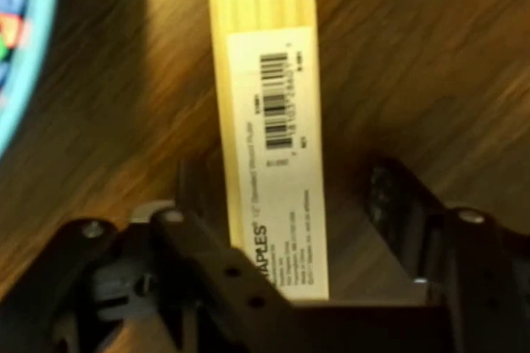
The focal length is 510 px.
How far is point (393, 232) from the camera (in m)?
0.15
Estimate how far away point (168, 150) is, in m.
0.17
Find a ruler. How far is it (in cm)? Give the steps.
Position in the image: (269, 90)
Opposite edges: (217, 91), (319, 87)
Size in pixels = √((319 − 217)² + (91 − 87)²) = 102 px
Actual size ≈ 3.1 cm
Distance = focal length × actual size / size in pixels = 510 × 3.1 / 102 = 15.5 cm
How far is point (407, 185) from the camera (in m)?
0.14
